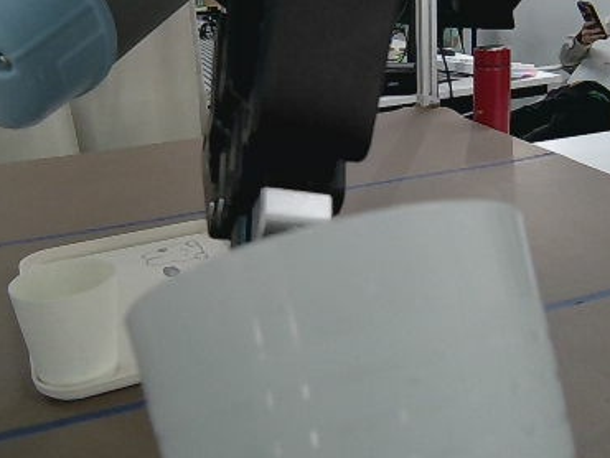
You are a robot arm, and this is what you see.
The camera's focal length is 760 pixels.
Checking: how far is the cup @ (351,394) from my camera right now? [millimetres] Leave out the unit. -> 112
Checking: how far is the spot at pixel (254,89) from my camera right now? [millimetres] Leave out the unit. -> 219
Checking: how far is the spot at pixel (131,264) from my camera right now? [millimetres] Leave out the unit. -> 816
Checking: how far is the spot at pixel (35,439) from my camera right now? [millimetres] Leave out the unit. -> 542
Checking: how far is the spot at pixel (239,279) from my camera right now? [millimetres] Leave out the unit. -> 118
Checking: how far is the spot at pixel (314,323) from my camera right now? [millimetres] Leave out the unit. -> 112
